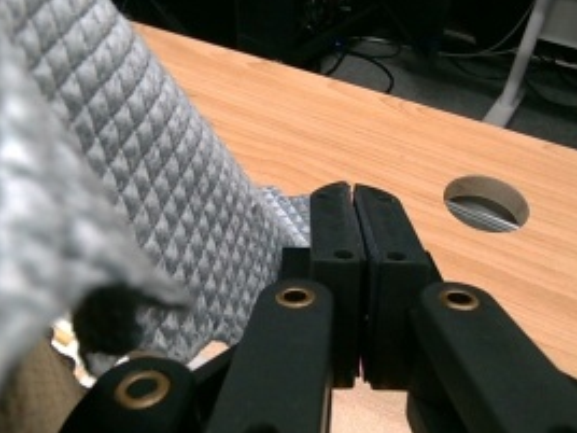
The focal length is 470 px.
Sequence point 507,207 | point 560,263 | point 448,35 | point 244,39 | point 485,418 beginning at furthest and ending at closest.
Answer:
point 448,35 → point 244,39 → point 507,207 → point 560,263 → point 485,418

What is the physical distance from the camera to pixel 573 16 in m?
1.213

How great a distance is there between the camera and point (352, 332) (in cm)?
8.1

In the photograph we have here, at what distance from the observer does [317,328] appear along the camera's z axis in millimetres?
64

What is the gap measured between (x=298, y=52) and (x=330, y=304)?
5.116 ft

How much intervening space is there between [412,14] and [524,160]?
1398mm

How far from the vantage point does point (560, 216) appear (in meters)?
0.265

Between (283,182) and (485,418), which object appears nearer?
(485,418)

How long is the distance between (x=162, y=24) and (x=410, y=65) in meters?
0.869

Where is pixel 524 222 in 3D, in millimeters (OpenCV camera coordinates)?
(139, 4, 269)

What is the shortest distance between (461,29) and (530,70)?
1.000 feet

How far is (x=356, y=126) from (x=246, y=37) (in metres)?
1.319

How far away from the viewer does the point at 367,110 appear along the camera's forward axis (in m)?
0.346

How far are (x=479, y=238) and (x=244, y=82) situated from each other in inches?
8.71

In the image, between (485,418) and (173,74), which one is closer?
(485,418)

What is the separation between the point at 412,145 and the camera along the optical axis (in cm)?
31.5

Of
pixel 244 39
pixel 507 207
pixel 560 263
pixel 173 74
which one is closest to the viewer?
pixel 560 263

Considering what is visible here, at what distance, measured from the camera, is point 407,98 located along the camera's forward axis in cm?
152.9

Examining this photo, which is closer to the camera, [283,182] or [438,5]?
[283,182]

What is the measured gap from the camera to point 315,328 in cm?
6.5

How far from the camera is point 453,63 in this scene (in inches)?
66.51

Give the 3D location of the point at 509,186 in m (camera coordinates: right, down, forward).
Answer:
(0.137, -0.019, 0.284)

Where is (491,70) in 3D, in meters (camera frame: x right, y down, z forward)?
(0.739, -0.532, 1.650)
